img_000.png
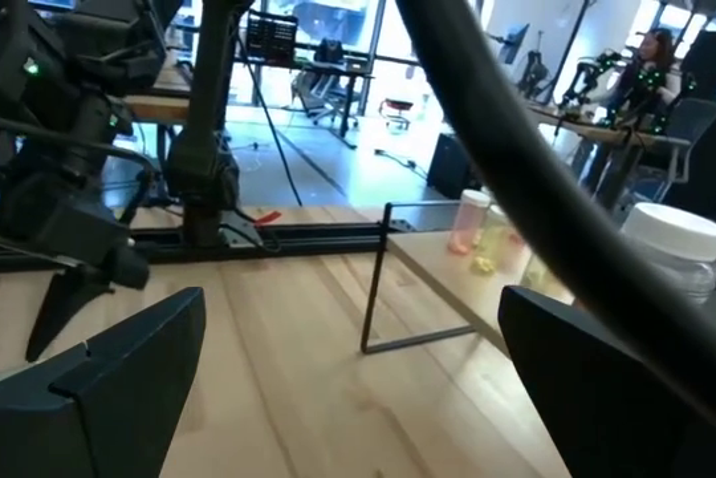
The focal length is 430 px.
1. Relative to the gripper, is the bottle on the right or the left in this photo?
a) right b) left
a) right
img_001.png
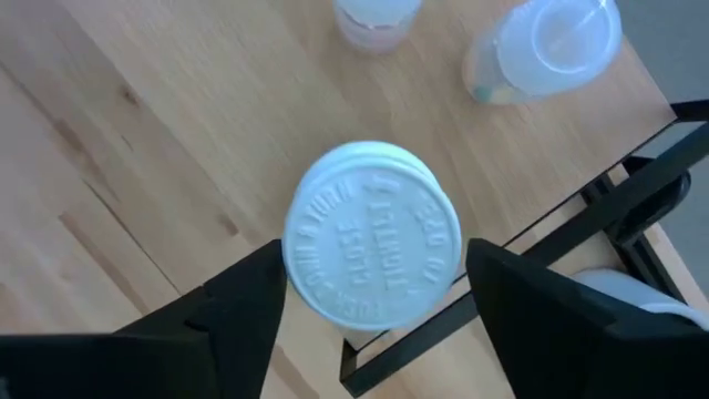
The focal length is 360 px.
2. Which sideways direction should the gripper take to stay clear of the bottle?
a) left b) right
a) left
